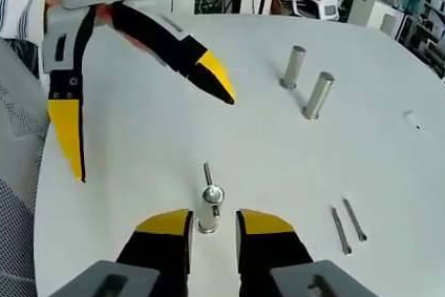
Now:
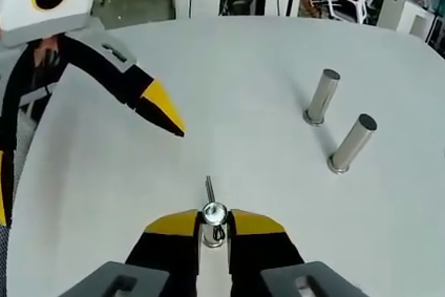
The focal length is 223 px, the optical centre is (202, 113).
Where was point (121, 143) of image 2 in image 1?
[141, 103]
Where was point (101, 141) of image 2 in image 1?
[123, 103]
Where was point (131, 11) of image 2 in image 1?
hidden
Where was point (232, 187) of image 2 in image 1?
[234, 127]
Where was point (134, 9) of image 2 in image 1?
hidden
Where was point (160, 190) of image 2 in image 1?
[180, 132]
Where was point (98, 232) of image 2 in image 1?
[132, 167]
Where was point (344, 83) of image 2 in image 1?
[311, 63]
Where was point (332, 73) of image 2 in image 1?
[299, 48]
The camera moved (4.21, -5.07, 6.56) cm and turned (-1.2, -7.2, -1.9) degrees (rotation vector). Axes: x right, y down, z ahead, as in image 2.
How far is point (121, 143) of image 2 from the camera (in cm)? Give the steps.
In image 1: (141, 103)
Lens distortion: too large to triangulate
Estimated depth ≈ 21.8 cm
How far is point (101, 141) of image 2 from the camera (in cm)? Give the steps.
In image 1: (123, 103)
Lens distortion: too large to triangulate
Estimated depth ≈ 21.9 cm
